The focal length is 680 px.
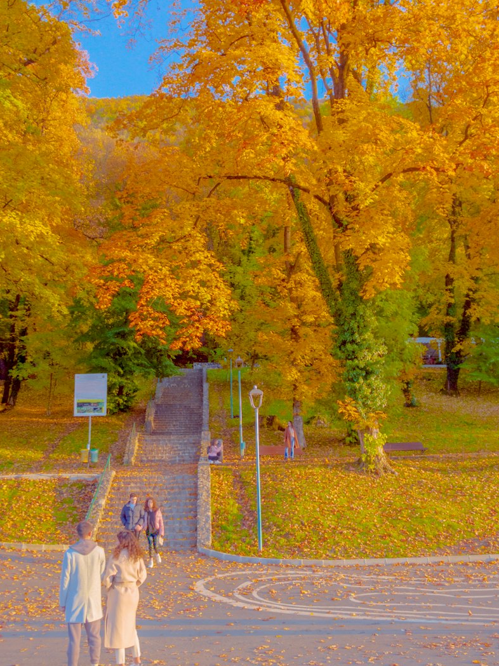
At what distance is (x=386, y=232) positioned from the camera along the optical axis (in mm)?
19443

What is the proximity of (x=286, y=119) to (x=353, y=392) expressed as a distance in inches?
331

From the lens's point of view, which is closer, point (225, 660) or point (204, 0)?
point (225, 660)

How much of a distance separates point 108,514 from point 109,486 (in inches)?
69.9

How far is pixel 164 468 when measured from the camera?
2429 cm

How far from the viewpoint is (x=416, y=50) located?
1899 centimetres

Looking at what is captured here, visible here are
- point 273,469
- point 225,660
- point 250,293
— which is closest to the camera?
point 225,660

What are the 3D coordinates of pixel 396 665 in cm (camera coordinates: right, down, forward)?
(174, 394, 801)

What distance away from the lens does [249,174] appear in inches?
832

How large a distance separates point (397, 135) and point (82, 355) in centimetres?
2285

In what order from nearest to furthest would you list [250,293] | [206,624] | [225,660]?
[225,660], [206,624], [250,293]

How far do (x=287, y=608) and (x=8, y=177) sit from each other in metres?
18.5

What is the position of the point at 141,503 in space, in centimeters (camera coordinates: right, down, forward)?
(-336, 533, 2100)

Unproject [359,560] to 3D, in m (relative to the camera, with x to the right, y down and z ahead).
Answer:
(2.70, 5.60, 16.70)

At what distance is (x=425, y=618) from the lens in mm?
10855

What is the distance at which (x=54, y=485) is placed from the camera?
22.4 m

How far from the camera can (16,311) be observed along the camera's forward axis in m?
35.4

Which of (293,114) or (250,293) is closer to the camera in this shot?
(293,114)

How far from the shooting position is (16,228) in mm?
22635

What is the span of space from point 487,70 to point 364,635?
15.6 meters

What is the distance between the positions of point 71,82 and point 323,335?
14200 millimetres

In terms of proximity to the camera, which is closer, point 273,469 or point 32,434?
point 273,469

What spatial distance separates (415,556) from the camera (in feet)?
55.6
